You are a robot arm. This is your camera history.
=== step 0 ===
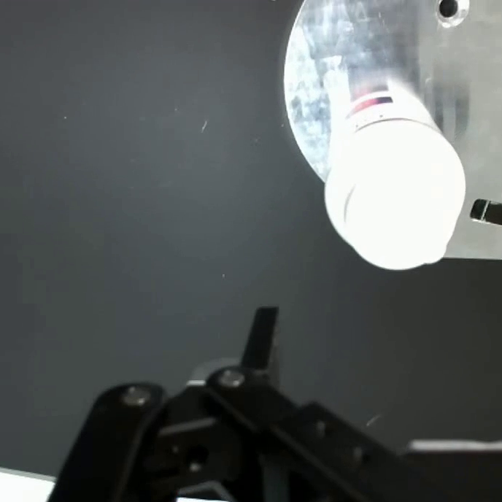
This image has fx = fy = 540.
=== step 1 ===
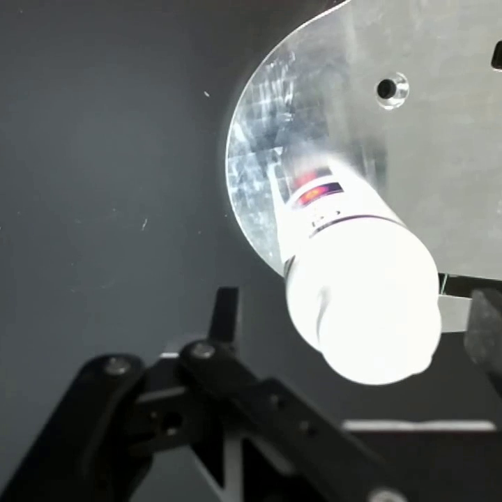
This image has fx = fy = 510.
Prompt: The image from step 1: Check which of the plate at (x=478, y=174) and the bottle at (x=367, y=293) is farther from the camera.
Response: The plate.

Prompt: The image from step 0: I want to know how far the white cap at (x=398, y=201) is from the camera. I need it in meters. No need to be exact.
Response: 0.19 m.

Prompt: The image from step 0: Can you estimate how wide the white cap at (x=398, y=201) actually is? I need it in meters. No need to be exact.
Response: 0.05 m.

